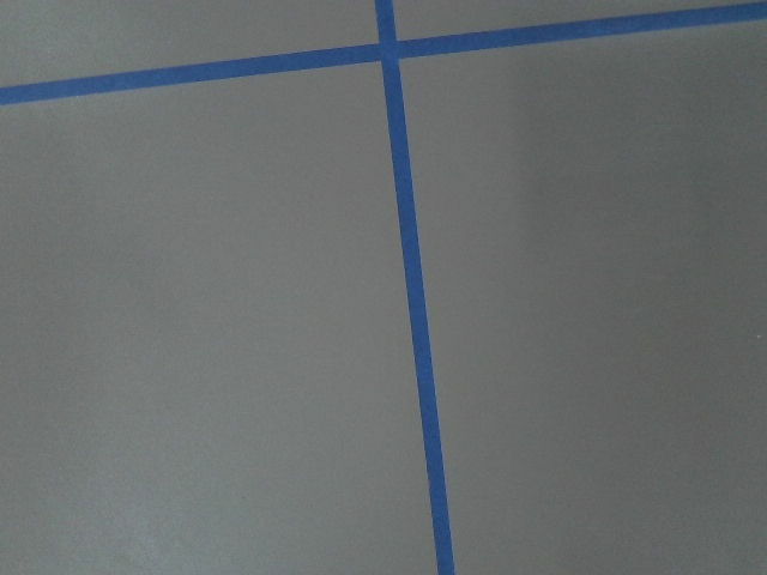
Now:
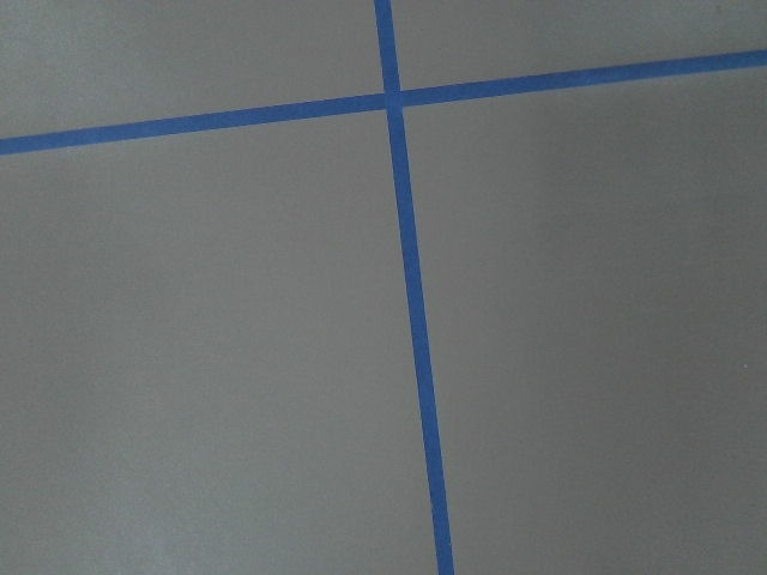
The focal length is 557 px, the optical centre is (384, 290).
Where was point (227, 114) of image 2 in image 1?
[208, 65]
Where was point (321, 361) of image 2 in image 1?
[312, 332]
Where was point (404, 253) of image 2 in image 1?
[400, 217]
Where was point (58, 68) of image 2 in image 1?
[23, 15]
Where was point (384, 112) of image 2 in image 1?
[378, 64]
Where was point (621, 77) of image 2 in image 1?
[633, 28]
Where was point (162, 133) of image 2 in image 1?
[138, 86]
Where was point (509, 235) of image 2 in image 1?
[512, 198]
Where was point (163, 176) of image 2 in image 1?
[140, 134]
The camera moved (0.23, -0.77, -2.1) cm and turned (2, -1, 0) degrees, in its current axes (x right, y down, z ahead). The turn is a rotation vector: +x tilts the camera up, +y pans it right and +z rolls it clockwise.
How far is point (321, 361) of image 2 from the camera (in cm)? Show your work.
In image 1: (312, 332)
Lens distortion: small
With the camera's turn undone = (312, 332) rotated by (-2, 1, 0) degrees = (322, 352)
Shift in y = 352 - 361 = -9 px, too small to triangulate
Depth ≈ 34.8 cm
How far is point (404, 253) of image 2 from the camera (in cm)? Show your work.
In image 1: (400, 217)
Lens distortion: small
With the camera's turn undone = (400, 217) rotated by (-2, 1, 0) degrees = (410, 237)
Shift in y = 237 - 253 = -16 px
Pixels from centre = 237 - 290 = -53 px
Depth = (focal length · move down - pixels from centre · move ahead) / shift = (557 · (-0.77) - (-53) · (-2.1)) / (-16) = (-428.89 - 111.3) / (-16) = -540.19 / (-16) = 33.8 cm
